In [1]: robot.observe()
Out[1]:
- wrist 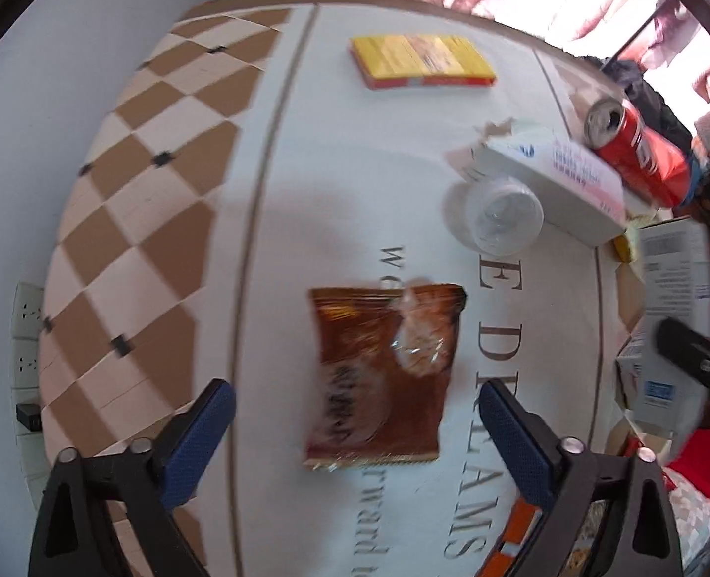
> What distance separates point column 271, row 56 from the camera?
Along the camera's viewing axis, point column 271, row 56 is 16.2 cm out.
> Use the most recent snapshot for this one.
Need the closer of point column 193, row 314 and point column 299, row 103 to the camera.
Comparing how far point column 193, row 314 and point column 299, row 103 are from the camera, the nearer is point column 193, row 314.
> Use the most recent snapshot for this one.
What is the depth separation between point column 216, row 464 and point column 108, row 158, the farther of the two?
The distance from the camera to point column 108, row 158 exceeds that to point column 216, row 464 by 2.5 cm.
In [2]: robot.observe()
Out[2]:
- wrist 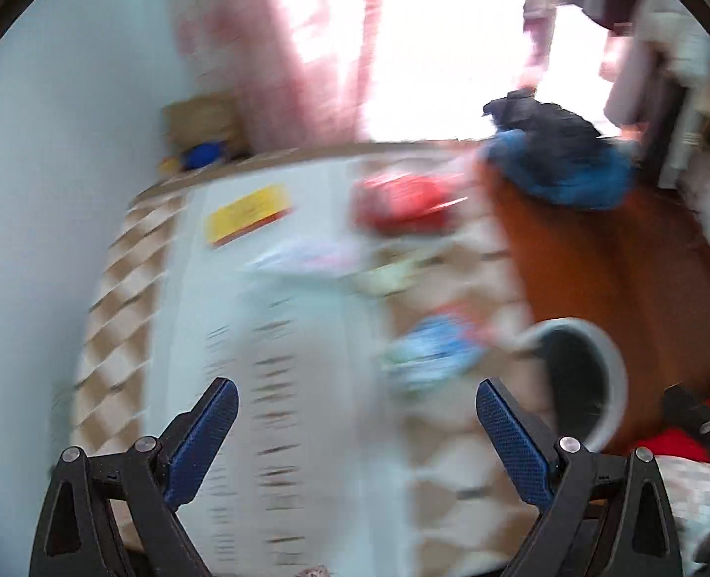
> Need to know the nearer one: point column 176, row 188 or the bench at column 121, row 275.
Of point column 176, row 188 and the bench at column 121, row 275, the lower depth value goes to the bench at column 121, row 275.
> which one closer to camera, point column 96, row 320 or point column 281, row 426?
Looking at point column 96, row 320 and point column 281, row 426, the camera sits closer to point column 281, row 426.
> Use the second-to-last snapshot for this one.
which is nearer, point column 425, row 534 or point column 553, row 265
From the camera's viewpoint, the closer of point column 425, row 534 and point column 553, row 265 is point column 425, row 534.
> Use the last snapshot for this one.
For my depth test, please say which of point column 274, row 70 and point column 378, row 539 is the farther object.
Of point column 274, row 70 and point column 378, row 539, the one farther from the camera is point column 274, row 70.
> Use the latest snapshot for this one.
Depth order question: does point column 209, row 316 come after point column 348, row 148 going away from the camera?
No.
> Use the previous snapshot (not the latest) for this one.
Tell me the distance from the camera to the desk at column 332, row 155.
The desk at column 332, row 155 lies at roughly 14.8 cm from the camera.
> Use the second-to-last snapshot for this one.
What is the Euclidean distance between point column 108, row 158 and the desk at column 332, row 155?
A string stretched from point column 108, row 158 to the desk at column 332, row 155 would measure 15.7 cm.
